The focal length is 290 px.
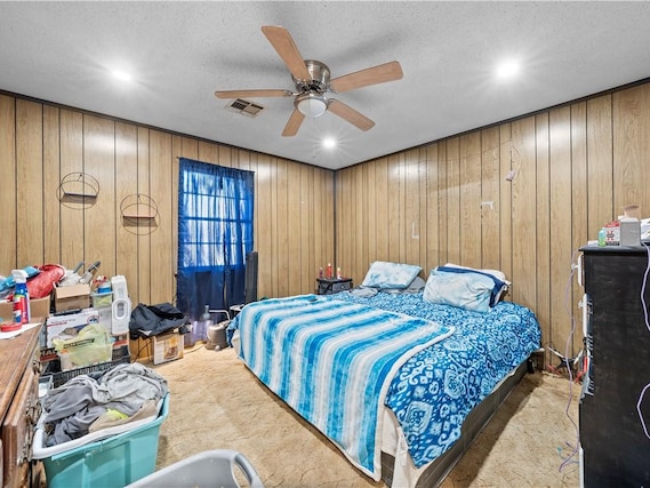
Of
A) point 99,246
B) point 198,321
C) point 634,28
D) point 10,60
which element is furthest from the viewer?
point 198,321

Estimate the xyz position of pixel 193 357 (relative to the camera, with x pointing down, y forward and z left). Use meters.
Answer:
(1.24, 3.21, 1.43)

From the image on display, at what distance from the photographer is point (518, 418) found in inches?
78.1

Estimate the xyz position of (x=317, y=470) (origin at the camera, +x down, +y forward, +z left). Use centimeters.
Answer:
(128, 162, 4)

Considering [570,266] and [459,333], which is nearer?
[459,333]

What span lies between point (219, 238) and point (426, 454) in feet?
10.5

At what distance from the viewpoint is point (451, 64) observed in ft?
6.68

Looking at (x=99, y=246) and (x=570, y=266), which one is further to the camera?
(x=99, y=246)

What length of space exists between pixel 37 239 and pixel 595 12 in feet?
14.7

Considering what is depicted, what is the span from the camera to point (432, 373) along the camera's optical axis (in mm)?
1435

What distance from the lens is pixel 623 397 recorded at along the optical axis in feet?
3.73

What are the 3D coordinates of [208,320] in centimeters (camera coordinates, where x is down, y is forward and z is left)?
(94, 358, 142)

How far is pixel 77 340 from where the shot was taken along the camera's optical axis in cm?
241

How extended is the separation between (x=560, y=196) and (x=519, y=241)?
0.55 meters

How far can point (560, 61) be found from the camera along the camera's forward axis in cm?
195

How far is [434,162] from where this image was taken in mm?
3577

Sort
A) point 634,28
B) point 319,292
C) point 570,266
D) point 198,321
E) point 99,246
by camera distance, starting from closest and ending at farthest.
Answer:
1. point 634,28
2. point 570,266
3. point 99,246
4. point 198,321
5. point 319,292

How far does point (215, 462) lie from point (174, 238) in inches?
111

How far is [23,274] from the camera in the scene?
7.43ft

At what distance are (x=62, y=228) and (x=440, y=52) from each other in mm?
3583

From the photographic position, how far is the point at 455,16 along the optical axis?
161 centimetres

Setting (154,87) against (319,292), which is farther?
(319,292)

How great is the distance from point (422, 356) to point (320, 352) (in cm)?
63
